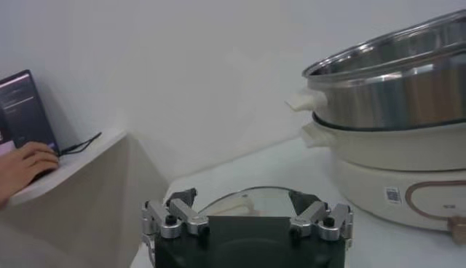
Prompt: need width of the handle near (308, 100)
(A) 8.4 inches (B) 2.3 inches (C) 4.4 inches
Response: B

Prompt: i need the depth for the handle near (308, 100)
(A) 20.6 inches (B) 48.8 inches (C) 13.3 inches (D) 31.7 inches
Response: C

